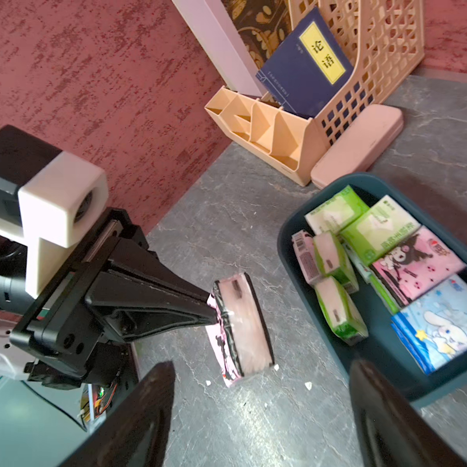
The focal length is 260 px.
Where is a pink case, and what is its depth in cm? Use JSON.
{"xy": [355, 151], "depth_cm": 42.1}
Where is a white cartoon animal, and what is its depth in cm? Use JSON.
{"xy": [451, 339], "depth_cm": 23.0}
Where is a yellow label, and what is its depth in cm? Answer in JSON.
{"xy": [311, 37], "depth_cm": 43.1}
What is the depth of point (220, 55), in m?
0.514
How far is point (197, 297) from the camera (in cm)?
18.0
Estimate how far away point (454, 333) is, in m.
0.230
